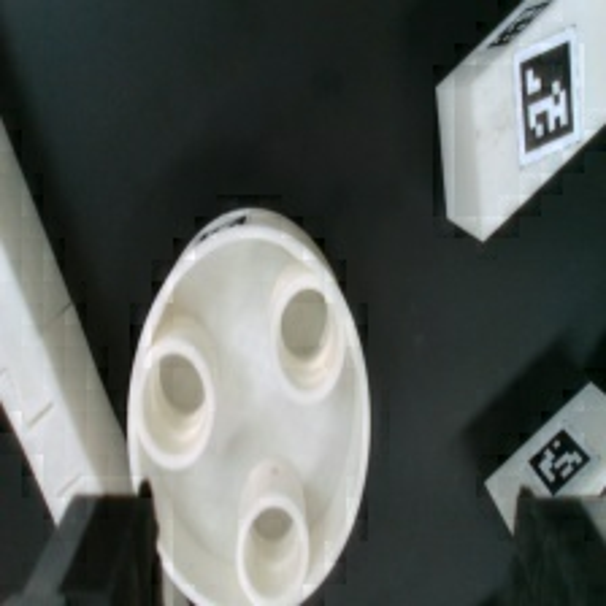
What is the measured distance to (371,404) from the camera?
21.6cm

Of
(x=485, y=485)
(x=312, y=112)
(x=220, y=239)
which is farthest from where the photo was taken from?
(x=485, y=485)

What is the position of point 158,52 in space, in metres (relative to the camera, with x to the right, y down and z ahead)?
(-0.064, -0.059, 0.184)

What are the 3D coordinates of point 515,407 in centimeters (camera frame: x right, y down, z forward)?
(10.8, 3.2, 22.2)

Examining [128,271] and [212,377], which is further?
[128,271]

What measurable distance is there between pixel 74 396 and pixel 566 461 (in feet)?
0.732

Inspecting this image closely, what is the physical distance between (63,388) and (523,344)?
0.212 m

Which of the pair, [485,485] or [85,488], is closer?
[85,488]

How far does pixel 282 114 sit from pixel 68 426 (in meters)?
0.115

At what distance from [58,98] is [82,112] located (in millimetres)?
10

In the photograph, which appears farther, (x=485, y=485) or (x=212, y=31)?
(x=485, y=485)

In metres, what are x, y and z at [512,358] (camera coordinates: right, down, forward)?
(0.104, 0.017, 0.218)

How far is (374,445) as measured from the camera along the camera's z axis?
219mm

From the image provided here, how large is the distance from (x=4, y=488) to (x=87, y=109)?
0.371 ft

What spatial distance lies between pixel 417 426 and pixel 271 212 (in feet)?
0.318

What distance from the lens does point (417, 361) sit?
0.703 ft

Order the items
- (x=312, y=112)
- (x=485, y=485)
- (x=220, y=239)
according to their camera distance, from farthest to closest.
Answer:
(x=485, y=485), (x=312, y=112), (x=220, y=239)

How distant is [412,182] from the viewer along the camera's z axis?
201mm

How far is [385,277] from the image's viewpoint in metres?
0.207

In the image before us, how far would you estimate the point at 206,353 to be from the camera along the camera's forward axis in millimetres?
180

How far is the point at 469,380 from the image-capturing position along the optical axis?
218 millimetres

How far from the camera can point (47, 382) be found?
0.169 meters

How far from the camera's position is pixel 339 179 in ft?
0.651
